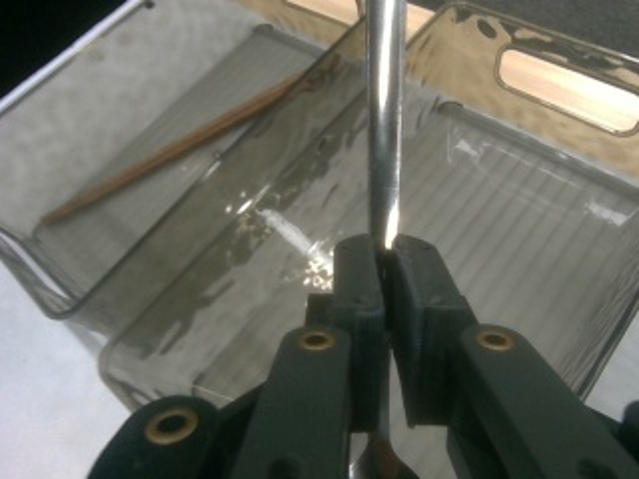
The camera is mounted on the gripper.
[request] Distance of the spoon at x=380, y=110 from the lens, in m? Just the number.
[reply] 0.085
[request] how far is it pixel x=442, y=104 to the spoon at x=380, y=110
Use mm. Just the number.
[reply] 239
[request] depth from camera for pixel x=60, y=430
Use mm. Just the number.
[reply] 253
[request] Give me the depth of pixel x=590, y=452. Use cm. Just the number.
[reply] 4.5
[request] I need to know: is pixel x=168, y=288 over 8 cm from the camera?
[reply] Yes.
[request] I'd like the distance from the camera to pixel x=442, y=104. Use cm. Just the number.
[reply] 30.1
